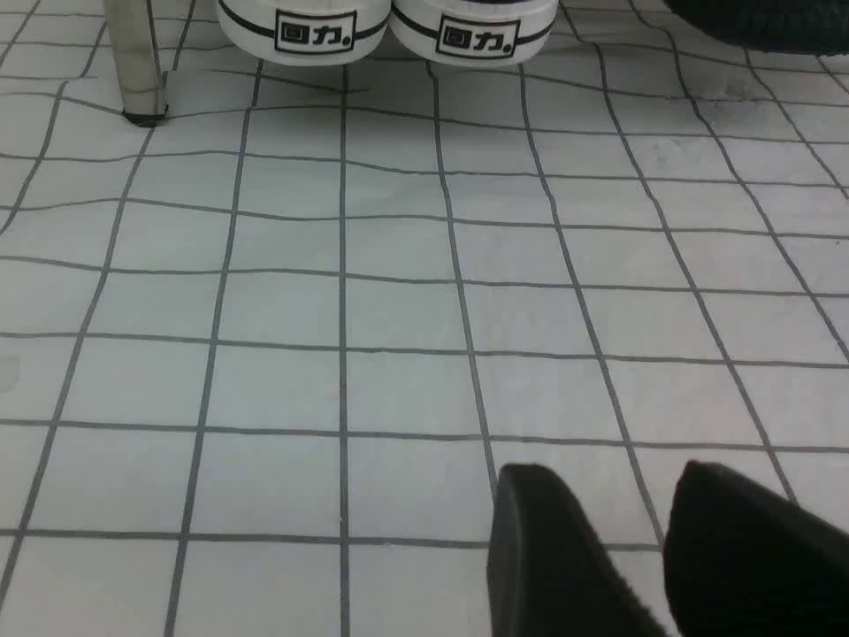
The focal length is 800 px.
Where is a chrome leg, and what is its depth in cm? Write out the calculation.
Location: (136, 100)
Edges: (115, 64), (157, 58)
Span in pixels = √((157 − 115)² + (64 − 58)²) = 42 px
Actual span ≈ 2.0 cm
Depth = focal length × actual span / span in pixels = 800 × 2.0 / 42 = 38.1 cm
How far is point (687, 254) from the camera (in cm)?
34.1
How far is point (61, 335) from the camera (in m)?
0.295
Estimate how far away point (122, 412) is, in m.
0.271
